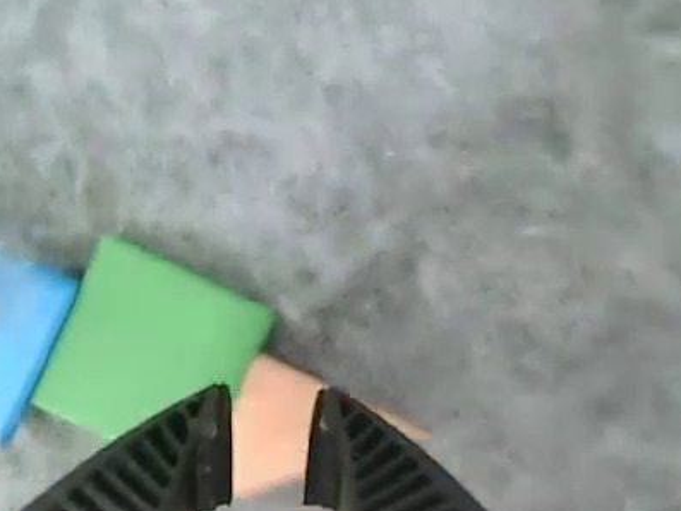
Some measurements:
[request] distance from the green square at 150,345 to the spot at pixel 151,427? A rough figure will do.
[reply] The distance from the green square at 150,345 to the spot at pixel 151,427 is 3 cm.
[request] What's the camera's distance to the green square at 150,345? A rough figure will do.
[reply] Along the camera's viewing axis, the green square at 150,345 is 14 cm out.
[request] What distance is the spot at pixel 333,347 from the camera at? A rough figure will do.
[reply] In camera coordinates, the spot at pixel 333,347 has a depth of 15 cm.
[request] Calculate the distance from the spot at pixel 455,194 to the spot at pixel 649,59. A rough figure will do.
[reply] distance from the spot at pixel 455,194 to the spot at pixel 649,59 is roughly 4 cm
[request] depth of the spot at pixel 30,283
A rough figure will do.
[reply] The distance from the camera to the spot at pixel 30,283 is 14 cm.
